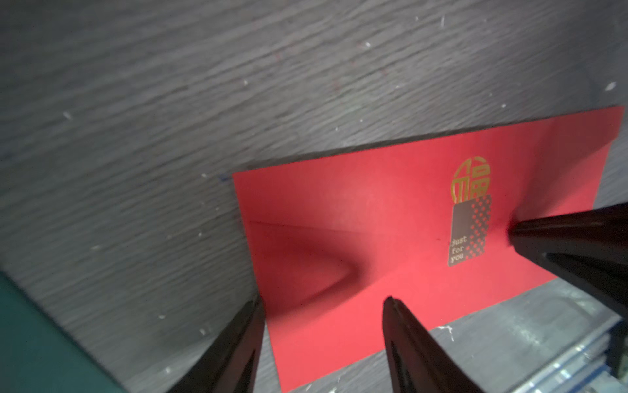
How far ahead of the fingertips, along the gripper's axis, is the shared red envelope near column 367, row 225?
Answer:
Around 0.8in to go.
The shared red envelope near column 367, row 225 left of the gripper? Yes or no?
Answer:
no
